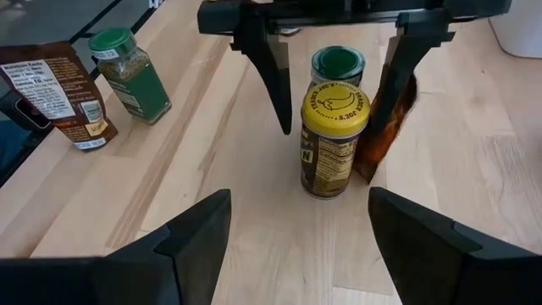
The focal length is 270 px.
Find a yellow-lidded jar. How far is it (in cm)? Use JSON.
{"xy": [335, 107], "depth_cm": 19.3}
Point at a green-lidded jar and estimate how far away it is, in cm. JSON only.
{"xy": [124, 64], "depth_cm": 28.5}
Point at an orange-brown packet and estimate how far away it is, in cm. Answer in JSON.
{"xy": [42, 70], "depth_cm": 26.7}
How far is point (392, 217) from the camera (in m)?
0.088
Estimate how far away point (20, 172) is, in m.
0.316
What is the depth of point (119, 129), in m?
0.346
